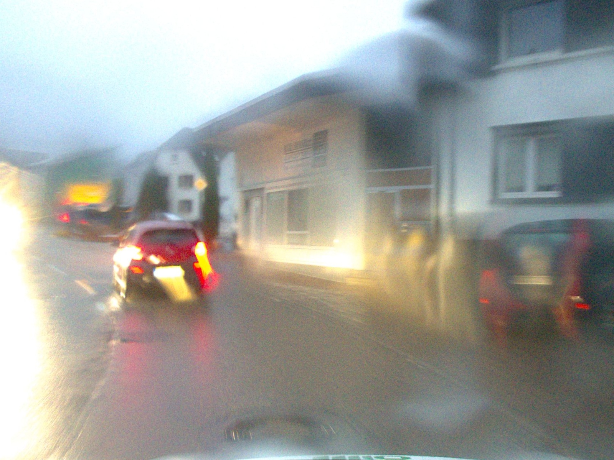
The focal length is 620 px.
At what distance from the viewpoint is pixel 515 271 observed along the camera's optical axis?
7.87m

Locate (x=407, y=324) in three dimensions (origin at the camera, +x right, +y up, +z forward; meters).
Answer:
(1.56, -1.39, 9.58)

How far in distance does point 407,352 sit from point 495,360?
1039 mm

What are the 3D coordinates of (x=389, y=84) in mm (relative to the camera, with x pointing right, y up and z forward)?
(1769, 2970, 13169)

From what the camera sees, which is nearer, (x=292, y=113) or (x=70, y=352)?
(x=70, y=352)

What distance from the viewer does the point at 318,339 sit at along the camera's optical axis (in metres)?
8.56

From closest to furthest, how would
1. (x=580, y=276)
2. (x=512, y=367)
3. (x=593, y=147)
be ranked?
(x=512, y=367) → (x=580, y=276) → (x=593, y=147)

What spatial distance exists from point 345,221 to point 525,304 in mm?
8835

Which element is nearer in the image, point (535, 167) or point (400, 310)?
point (400, 310)

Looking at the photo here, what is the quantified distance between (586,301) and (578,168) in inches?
190

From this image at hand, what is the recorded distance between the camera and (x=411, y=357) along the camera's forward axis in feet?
24.6

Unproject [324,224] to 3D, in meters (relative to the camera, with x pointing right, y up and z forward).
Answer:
(0.49, 0.15, 17.54)

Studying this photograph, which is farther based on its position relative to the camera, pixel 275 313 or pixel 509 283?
pixel 275 313

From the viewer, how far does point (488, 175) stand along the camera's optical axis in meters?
12.7

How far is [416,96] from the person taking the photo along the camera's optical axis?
46.5 feet

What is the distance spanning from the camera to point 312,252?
703 inches

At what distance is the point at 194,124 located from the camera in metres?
25.2

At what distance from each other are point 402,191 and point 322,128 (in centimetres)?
396

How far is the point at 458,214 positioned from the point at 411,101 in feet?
10.2

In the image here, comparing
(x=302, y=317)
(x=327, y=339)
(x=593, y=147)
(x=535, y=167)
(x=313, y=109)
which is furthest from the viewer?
(x=313, y=109)

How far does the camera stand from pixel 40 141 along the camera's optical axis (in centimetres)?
4389

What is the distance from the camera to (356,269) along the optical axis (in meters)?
15.7

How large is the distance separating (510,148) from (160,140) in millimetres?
16047
